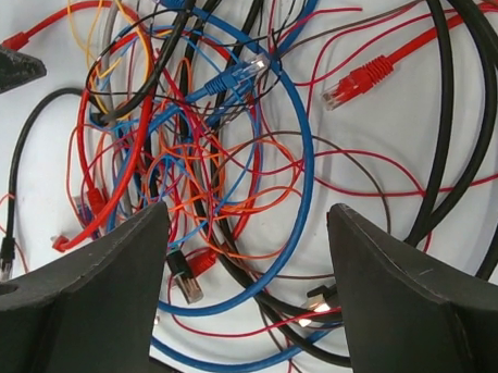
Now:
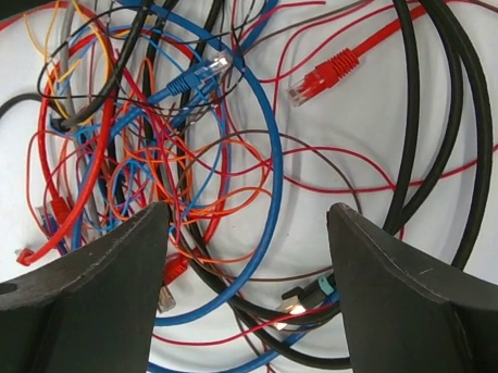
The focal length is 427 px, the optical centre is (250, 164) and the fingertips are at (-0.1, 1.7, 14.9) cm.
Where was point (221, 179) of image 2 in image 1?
[253, 178]
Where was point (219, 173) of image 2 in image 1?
[250, 172]
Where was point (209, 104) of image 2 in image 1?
[244, 105]
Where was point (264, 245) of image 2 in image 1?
[292, 243]
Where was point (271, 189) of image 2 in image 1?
[301, 190]
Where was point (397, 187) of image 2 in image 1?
[426, 193]
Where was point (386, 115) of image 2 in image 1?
[418, 122]
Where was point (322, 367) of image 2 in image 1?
[343, 365]
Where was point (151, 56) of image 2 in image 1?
[189, 56]
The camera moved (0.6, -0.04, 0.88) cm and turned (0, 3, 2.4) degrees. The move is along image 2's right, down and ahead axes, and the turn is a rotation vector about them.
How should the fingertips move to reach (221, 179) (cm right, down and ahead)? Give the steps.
Match in image 1: (253, 178)
Lens distortion: small
Without the rotation = (253, 178) rotated by (0, -3, -2.4) degrees = (231, 178)
Disparity in x = 231 - 221 = 10 px
Pixels from centre = 231 - 250 = -19 px
Depth = (focal length · move right - pixels from centre · move ahead) / disparity = (427 · 0.6 - (-19) · 0.88) / 10 = (256.2 - (-16.72)) / 10 = 272.92 / 10 = 27.3 cm
Right of the camera = (x - centre x) · depth / focal length = (221 - 250) · 27.3 / 427 = -1.9 cm
Down from the camera = (y - centre y) · depth / focal length = (179 - 164) · 27.3 / 427 = 1.0 cm
From the fingertips = (right, down, depth) - fingertips = (-1.9, 1.0, 27.3) - (-0.1, 1.7, 14.9) = (-1.8, -0.7, 12.4) cm
Would closing now pinch that exact spot? no
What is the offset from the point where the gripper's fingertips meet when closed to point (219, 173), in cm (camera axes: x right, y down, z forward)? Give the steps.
Match in image 1: (250, 172)
Lens distortion: small
Without the rotation = (250, 172) rotated by (0, -3, -2.4) degrees = (228, 172)
Disparity in x = 228 - 219 = 9 px, too small to triangulate
Depth ≈ 26.1 cm
Right of the camera = (x - centre x) · depth / focal length = (219 - 250) · 26.1 / 427 = -1.9 cm
Down from the camera = (y - centre y) · depth / focal length = (173 - 164) · 26.1 / 427 = 0.6 cm
From the fingertips = (right, down, depth) - fingertips = (-1.9, 0.6, 26.1) - (-0.1, 1.7, 14.9) = (-1.8, -1.1, 11.2) cm
Would closing now pinch that exact spot? no
